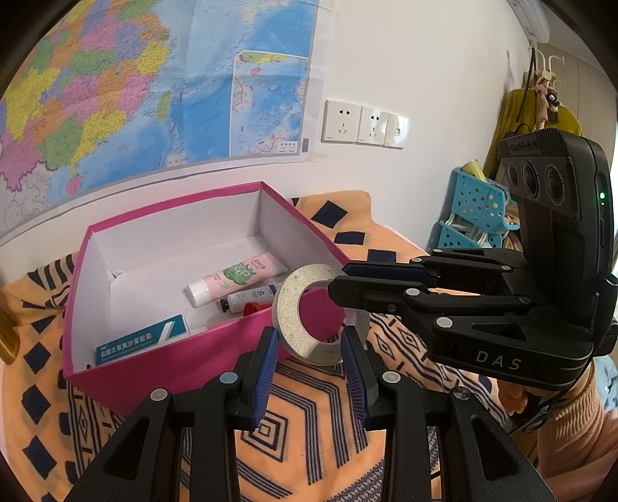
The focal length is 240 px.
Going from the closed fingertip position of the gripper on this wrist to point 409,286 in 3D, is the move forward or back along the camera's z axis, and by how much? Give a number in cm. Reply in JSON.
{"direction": "back", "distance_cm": 1.9}

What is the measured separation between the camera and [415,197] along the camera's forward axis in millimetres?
661

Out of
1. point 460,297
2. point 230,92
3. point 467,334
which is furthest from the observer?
point 230,92

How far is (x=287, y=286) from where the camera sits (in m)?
0.127

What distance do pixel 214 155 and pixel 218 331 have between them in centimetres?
29.5

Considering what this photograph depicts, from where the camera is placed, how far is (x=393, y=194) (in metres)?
0.598

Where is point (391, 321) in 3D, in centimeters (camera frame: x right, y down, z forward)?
(11.4, 7.0, 31.3)

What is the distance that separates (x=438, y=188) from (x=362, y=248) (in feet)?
1.613

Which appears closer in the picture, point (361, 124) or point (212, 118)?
point (212, 118)

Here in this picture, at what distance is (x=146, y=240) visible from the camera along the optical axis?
0.297 meters

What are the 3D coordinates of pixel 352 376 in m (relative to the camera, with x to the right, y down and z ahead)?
(0.017, 0.041, 0.087)

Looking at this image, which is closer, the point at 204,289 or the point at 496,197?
the point at 204,289

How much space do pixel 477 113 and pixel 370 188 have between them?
0.621 m

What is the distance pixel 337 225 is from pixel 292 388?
1.182ft

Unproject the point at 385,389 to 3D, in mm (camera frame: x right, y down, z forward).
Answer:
(26, 41, 72)

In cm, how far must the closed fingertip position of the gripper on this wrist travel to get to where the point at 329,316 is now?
11.9

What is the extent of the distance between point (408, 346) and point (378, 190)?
41.4cm

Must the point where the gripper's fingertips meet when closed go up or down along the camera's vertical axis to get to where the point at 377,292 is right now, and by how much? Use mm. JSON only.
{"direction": "up", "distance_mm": 24}

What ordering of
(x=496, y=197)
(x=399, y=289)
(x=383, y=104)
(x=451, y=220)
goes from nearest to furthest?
1. (x=399, y=289)
2. (x=383, y=104)
3. (x=496, y=197)
4. (x=451, y=220)

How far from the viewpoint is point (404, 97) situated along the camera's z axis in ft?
1.363

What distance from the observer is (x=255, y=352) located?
3.66 inches

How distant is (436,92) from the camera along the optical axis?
44.1 centimetres

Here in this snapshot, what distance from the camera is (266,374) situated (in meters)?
0.087

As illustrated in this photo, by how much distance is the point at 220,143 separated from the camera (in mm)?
316

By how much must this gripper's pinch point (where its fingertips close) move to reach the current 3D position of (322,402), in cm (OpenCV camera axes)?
(1.3, 10.1, 9.0)

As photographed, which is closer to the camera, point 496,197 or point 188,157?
point 188,157

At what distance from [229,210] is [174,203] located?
92 mm
